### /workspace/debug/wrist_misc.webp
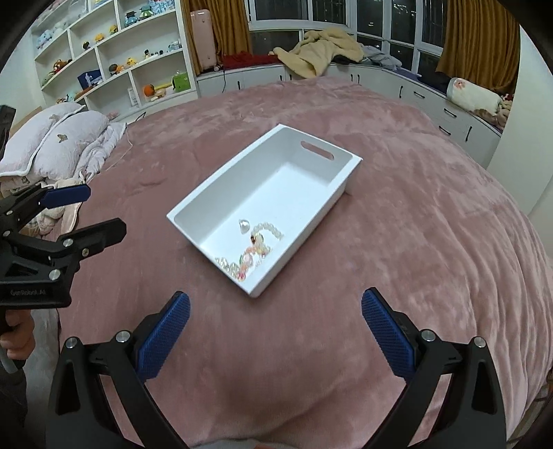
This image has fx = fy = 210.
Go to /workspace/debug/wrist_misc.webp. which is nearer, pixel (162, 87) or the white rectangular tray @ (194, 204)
white rectangular tray @ (194, 204)
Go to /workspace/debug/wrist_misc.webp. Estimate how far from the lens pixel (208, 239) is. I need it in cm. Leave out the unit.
38.6
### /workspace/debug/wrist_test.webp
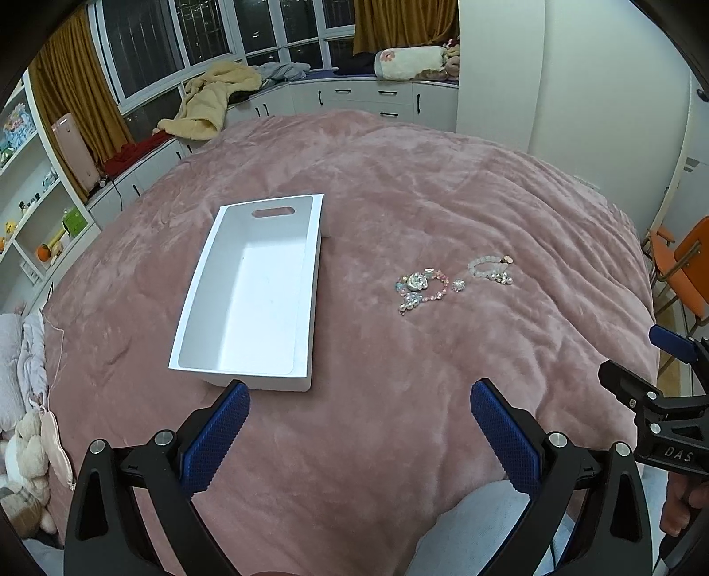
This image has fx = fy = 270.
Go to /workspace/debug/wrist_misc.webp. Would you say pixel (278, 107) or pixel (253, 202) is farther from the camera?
pixel (278, 107)
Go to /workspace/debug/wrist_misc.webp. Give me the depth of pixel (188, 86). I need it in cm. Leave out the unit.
100.5
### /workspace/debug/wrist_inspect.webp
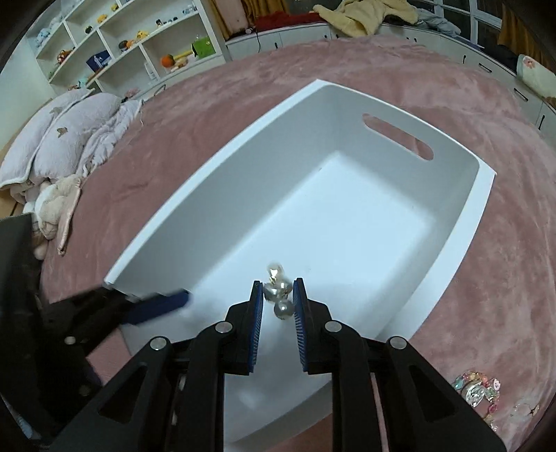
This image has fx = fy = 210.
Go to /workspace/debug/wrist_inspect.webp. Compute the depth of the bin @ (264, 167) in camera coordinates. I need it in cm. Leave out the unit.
18.7
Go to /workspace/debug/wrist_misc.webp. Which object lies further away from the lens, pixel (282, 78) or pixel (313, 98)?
pixel (282, 78)
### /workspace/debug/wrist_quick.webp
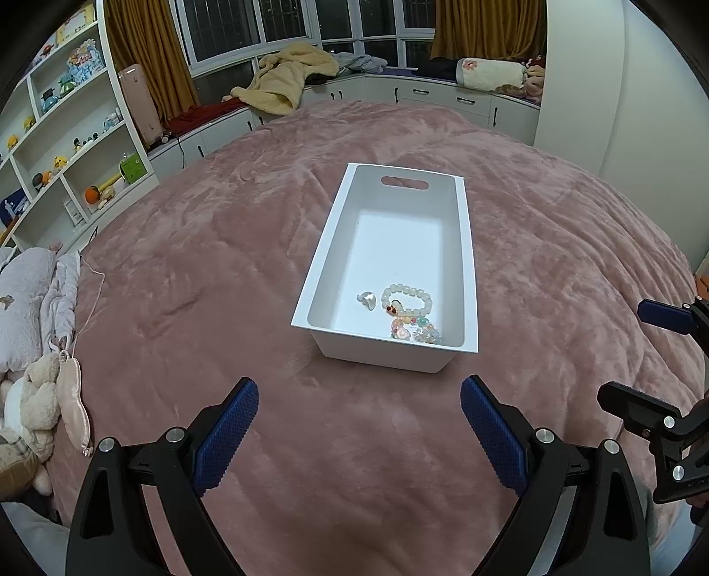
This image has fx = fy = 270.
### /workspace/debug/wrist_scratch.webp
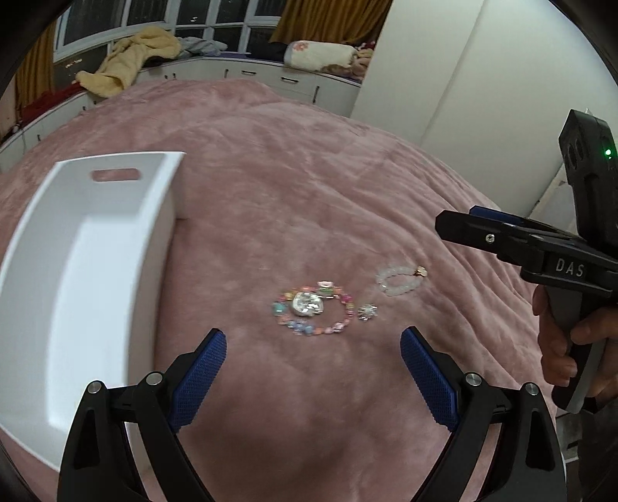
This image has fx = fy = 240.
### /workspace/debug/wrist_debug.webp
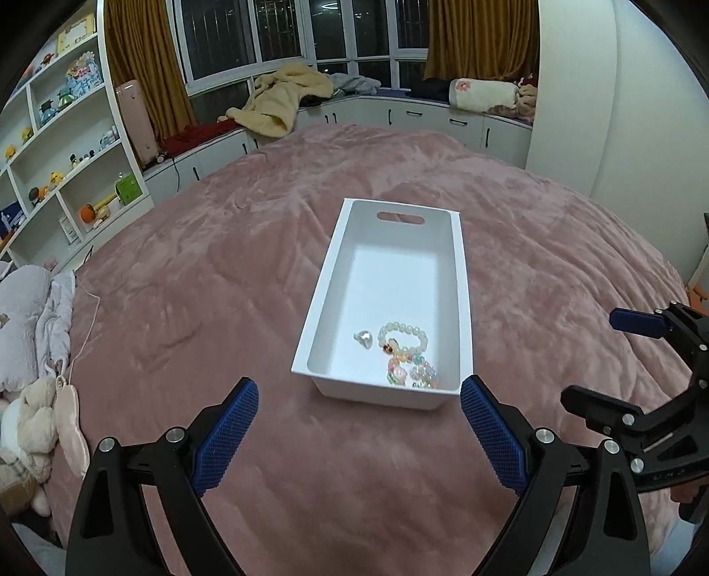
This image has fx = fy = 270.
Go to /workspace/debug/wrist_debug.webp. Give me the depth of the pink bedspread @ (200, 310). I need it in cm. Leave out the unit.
41.1
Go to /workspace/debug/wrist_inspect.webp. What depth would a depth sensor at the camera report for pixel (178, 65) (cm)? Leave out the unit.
81.3
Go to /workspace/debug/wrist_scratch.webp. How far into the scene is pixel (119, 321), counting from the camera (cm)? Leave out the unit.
10.4
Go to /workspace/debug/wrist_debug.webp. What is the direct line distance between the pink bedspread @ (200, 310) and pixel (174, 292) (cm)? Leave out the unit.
9.0
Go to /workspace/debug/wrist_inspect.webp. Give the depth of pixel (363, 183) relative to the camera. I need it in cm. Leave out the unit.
22.5
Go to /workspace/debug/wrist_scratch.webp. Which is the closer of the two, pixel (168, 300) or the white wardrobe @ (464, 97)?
pixel (168, 300)
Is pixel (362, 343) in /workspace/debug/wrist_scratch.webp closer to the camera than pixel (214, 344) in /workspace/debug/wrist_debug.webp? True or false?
true
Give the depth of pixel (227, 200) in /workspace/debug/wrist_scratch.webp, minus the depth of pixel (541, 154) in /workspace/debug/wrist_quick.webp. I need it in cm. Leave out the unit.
-33.5
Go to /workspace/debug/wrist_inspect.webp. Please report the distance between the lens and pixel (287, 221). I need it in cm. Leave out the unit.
23.0
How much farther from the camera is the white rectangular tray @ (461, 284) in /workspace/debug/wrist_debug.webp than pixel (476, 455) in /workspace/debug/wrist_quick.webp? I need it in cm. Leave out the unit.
6.4
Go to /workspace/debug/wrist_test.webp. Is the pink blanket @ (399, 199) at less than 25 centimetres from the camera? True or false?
false
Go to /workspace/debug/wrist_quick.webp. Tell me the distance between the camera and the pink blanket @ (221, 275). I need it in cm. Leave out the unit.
41.1
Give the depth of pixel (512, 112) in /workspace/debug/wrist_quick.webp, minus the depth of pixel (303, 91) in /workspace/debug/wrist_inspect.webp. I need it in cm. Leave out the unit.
96.9
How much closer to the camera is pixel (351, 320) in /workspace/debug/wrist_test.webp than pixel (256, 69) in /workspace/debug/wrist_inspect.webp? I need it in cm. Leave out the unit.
18.0
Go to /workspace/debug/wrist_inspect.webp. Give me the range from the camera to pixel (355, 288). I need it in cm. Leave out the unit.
18.4
